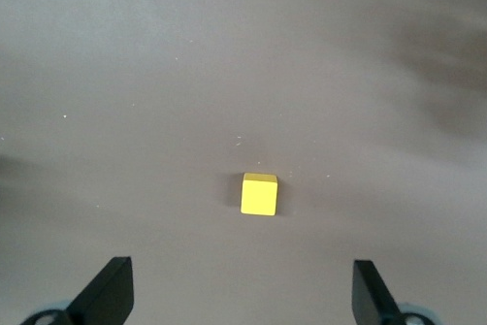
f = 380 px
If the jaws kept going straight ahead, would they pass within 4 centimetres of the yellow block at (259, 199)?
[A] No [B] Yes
A
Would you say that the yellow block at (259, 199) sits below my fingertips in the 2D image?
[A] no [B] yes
A
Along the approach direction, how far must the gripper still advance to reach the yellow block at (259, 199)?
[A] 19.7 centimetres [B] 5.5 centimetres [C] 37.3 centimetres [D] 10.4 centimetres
C
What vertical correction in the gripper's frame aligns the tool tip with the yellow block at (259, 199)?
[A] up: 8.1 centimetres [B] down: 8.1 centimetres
B
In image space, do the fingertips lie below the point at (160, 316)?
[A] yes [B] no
B
